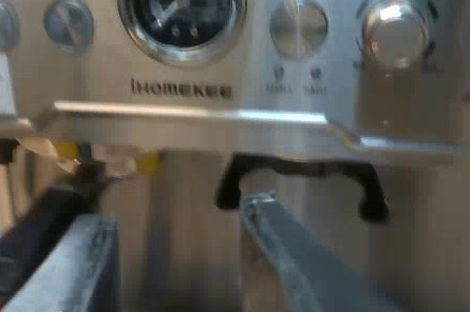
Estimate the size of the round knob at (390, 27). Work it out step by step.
Physical size ≈ 2.4 cm
Edge pixels: (378, 2), (410, 66)
Size in pixels = sqrt((410 - 378)^2 + (66 - 2)^2) = 72 px
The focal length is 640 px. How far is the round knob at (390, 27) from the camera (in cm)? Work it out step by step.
Distance = focal length * physical size / size in pixels = 640 * 2.4 / 72 = 21.3 cm
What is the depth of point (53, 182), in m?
0.401
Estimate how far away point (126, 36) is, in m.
0.244
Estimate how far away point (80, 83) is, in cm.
25.5
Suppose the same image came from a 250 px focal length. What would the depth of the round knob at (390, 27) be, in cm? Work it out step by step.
Distance = focal length * physical size / size in pixels = 250 * 2.4 / 72 = 8.3 cm
